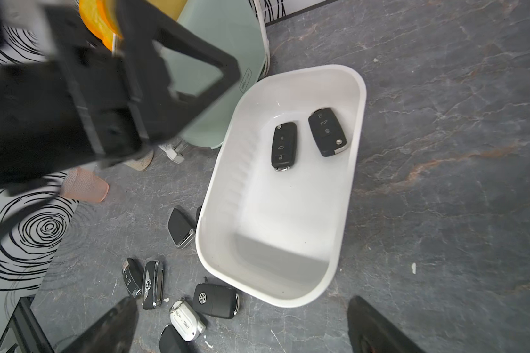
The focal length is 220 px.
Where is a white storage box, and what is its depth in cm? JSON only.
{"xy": [269, 236], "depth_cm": 27.8}
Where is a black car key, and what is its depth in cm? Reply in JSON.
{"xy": [329, 136], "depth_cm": 26.7}
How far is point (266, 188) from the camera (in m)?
0.30
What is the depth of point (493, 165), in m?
0.19
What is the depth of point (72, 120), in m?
0.11
